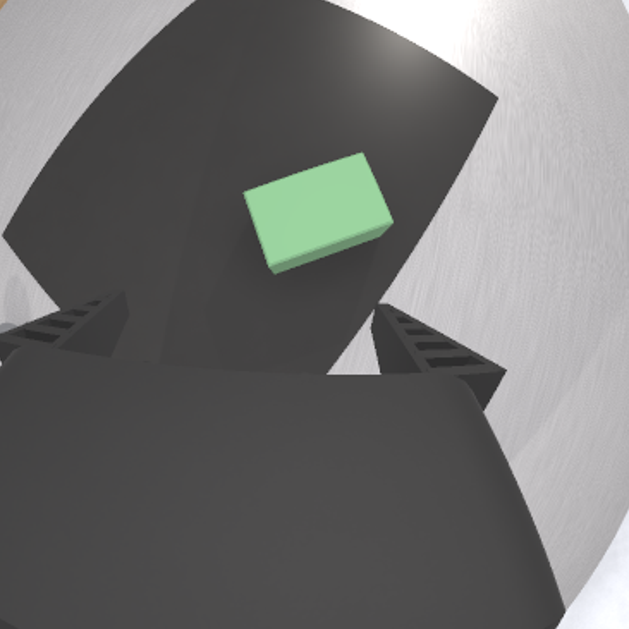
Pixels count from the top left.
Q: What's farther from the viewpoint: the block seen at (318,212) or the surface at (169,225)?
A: The surface at (169,225) is more distant.
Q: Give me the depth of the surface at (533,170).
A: The surface at (533,170) sits about 266 millimetres away.
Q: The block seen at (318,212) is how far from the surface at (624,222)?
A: About 358 millimetres, straight-line.
